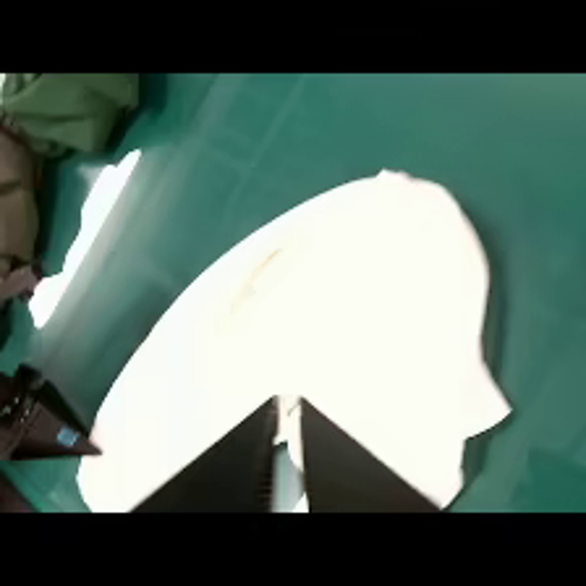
<question>Depth reading at the point at (419, 372)?
Options: 117 centimetres | 194 centimetres | 43 centimetres | 71 centimetres</question>
<answer>43 centimetres</answer>
<question>Where along the depth axis is the point at (401, 299), counting from the camera?
Options: 44 centimetres | 94 centimetres</question>
<answer>44 centimetres</answer>
<question>is the point at (432, 108) behind the point at (425, 409) depth-wise
Options: No | Yes</question>
<answer>Yes</answer>
<question>how far is the point at (432, 108) from the point at (425, 173) in real life
Options: 6 centimetres | 17 centimetres | 10 centimetres</question>
<answer>6 centimetres</answer>
<question>How much further from the camera does the point at (310, 124) appear to be than the point at (519, 145)?
Options: 5 centimetres | 9 centimetres</question>
<answer>9 centimetres</answer>
<question>What's the z-distance of the point at (425, 173) from the camera?
Options: 48 centimetres | 30 centimetres</question>
<answer>48 centimetres</answer>
<question>Estimate how far the point at (519, 145) lies from the point at (310, 124) in the physical scene.
Options: 18 centimetres | 9 centimetres</question>
<answer>18 centimetres</answer>
